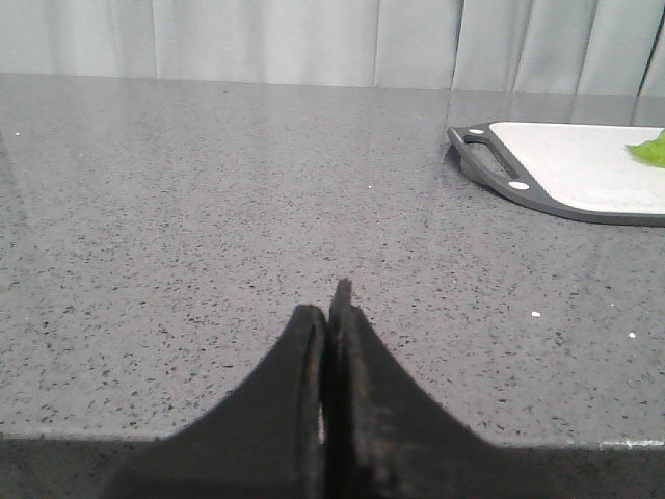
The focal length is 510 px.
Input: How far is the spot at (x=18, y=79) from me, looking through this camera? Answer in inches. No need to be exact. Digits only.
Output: 28
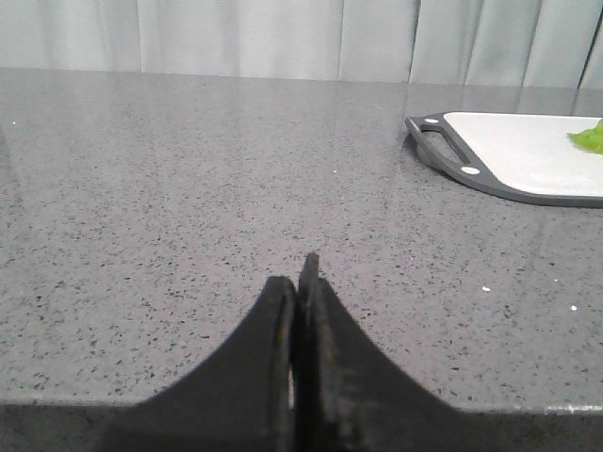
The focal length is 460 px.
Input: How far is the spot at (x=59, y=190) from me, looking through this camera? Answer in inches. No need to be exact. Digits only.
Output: 14
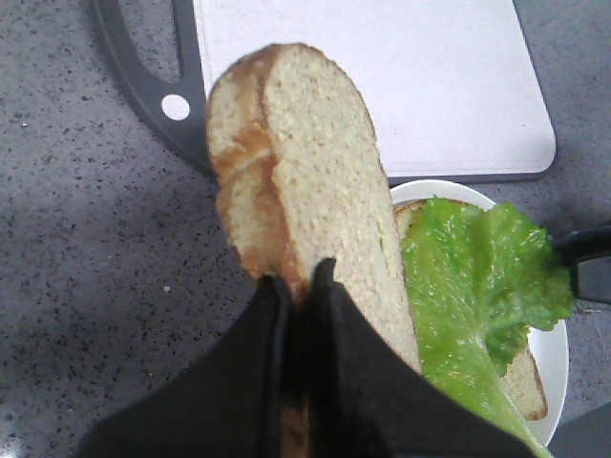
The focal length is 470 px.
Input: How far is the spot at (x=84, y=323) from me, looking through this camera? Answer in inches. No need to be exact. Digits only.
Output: 9
